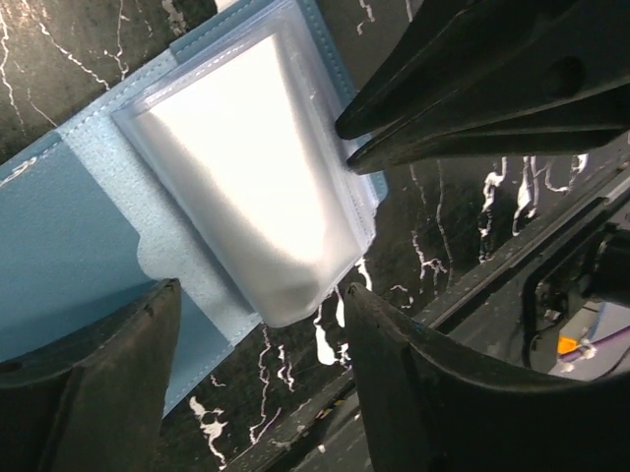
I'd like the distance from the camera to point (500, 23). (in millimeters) 112 mm from the camera.
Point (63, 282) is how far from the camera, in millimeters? Approximately 124 mm.
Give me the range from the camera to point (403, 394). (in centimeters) The camera is 9.0 cm from point (403, 394).
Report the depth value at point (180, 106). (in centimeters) 12.2 cm from the camera.
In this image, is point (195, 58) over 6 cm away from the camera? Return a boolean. True
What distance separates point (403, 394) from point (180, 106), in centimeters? Roughly 9.7 cm.
